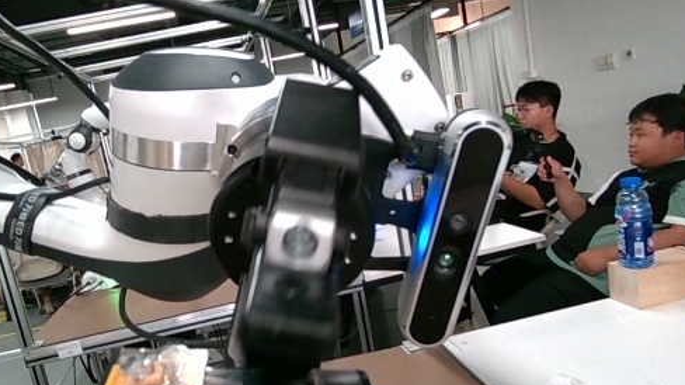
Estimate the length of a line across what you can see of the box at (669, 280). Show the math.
Physical size ≈ 11.9 cm
Edge pixels: (662, 251), (675, 300)
Size in the image = sqrt((675 - 662)^2 + (300 - 251)^2) = 51 px
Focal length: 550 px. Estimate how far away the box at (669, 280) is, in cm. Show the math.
Distance = focal length * physical size / size in the image = 550 * 11.9 / 51 = 128.3 cm
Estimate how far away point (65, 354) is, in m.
1.840
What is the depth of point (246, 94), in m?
0.323
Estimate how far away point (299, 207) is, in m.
0.170
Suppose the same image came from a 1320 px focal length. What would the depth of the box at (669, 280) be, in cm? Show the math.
Distance = focal length * physical size / size in the image = 1320 * 11.9 / 51 = 308.0 cm
